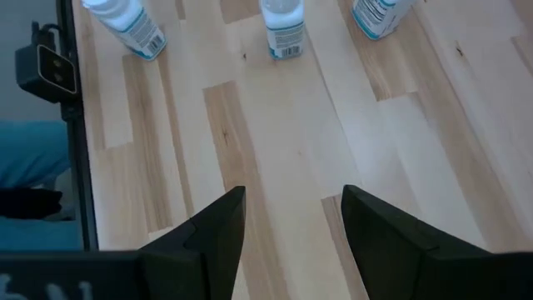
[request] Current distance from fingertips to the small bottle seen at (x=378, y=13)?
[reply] roughly 23.7 centimetres
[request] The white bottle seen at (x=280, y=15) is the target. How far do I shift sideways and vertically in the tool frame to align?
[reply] 0.2 centimetres left, then 8.5 centimetres up.
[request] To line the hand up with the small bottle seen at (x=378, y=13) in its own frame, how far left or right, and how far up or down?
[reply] 9.5 centimetres right, then 9.0 centimetres up.
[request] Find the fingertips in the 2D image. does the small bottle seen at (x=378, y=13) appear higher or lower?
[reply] Higher.
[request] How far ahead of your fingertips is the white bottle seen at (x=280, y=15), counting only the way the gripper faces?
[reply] Approximately 17.2 centimetres.
